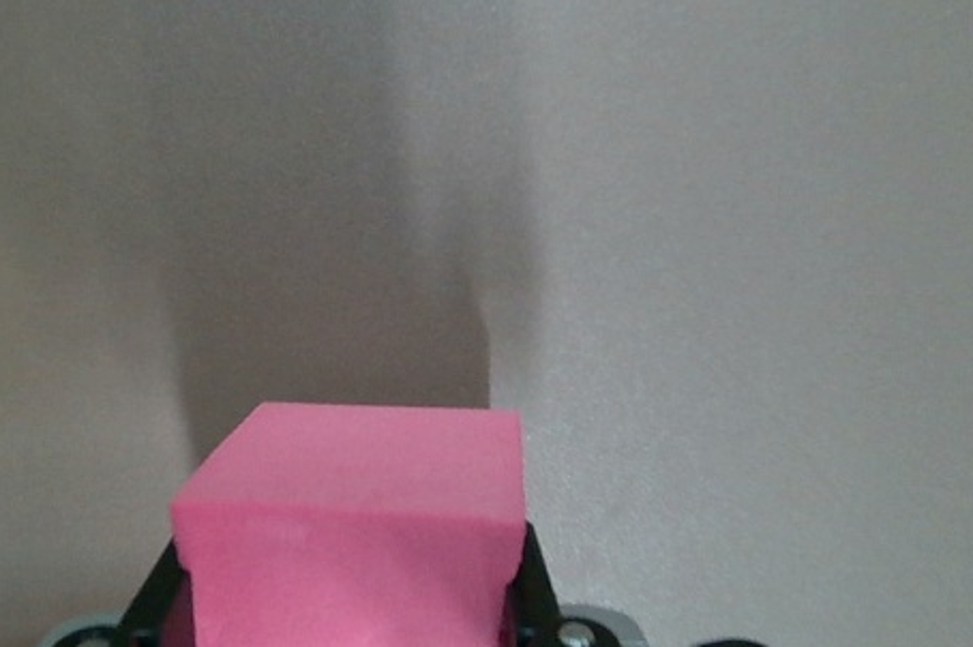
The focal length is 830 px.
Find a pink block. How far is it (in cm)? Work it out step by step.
Position in the image: (350, 536)
Opposite edges: (193, 584), (506, 584)
Apparent size = 506 − 193 = 313 px
True size ≈ 5.2 cm
Distance from the camera = focal length × true size / apparent size = 830 × 5.2 / 313 = 13.8 cm
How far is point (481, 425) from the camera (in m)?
0.175
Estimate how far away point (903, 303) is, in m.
0.208
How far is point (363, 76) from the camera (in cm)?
20.5
